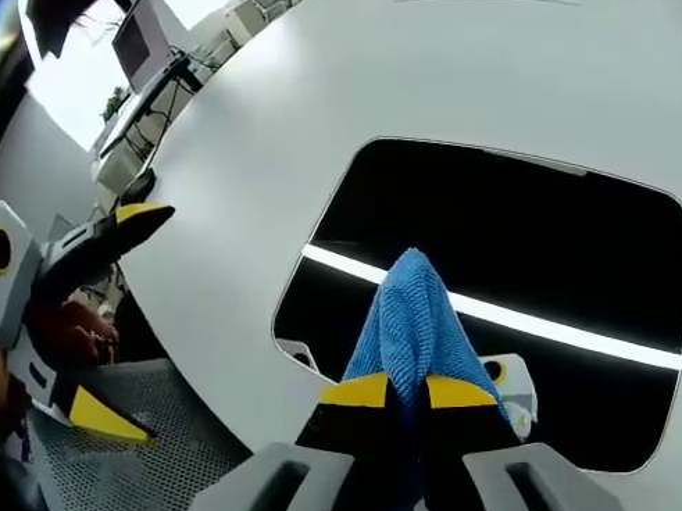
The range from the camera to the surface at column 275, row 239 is 211 millimetres.
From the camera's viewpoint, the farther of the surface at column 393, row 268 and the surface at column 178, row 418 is the surface at column 178, row 418.
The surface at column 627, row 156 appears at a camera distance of 109 millimetres.
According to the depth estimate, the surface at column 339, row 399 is 86 millimetres from the camera.
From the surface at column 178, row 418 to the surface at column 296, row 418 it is 108 millimetres.
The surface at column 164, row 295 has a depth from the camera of 265 millimetres.
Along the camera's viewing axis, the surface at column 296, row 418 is 149 millimetres out.
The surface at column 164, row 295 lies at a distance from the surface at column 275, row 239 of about 159 millimetres.
